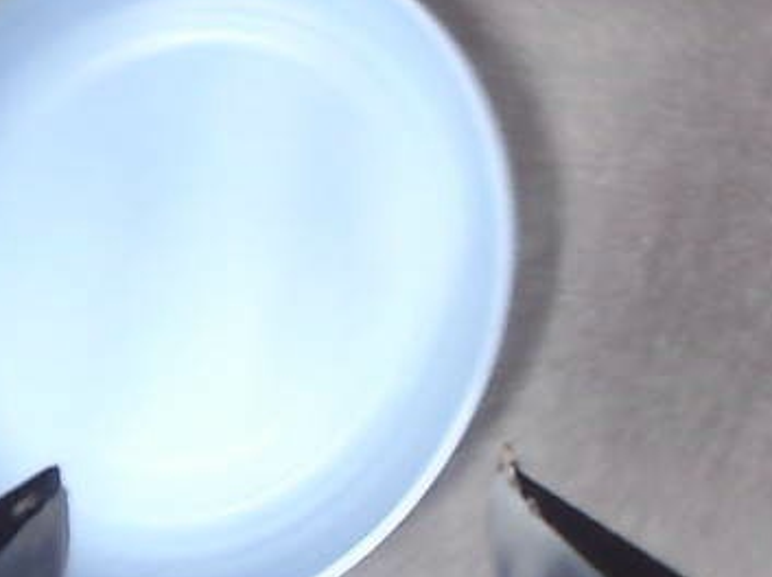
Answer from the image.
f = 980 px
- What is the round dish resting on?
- A grayish-brown surface
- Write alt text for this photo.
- An empty, pale blue round dish sits on a grayish surface, with two dark gripper tips at the bottom of the view.
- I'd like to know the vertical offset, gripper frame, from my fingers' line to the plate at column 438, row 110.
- up: 0.025 m
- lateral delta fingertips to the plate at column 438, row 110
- right: 0.042 m
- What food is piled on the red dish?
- None; the dish is pale blue and empty.
